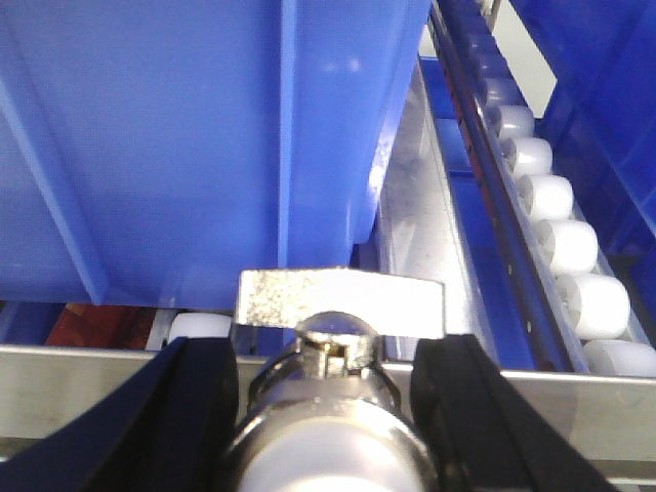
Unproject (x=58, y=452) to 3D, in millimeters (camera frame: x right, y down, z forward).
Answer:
(-35, 31, 68)

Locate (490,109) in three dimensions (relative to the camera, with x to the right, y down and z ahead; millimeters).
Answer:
(127, -83, 372)

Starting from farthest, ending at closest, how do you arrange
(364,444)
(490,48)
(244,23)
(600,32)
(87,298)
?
(490,48), (600,32), (87,298), (244,23), (364,444)

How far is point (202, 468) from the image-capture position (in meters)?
0.074

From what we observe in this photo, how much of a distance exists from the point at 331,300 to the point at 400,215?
143 millimetres

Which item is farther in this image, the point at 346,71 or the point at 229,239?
the point at 229,239

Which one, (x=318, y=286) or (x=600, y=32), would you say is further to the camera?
(x=600, y=32)

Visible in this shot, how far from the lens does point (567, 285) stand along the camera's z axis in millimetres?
265

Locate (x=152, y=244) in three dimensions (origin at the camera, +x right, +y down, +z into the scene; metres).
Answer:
(-0.065, 0.009, 0.202)

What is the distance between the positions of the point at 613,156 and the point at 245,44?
0.903 feet

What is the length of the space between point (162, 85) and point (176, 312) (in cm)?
12.4

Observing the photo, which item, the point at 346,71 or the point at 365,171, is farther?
the point at 365,171

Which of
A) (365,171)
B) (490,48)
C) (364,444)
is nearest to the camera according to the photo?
(364,444)

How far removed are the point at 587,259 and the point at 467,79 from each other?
18.3 cm

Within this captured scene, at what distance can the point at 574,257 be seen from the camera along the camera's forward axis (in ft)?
0.897

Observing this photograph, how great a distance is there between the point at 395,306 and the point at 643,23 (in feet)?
0.939

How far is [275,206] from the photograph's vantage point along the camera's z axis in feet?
0.607

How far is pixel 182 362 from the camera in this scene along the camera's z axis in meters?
0.098

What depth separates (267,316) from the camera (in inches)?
4.22

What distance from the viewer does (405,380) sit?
18.6 centimetres

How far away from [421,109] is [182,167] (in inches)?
7.02

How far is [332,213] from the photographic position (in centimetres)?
18.8

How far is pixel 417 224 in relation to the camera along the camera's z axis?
24.2 centimetres
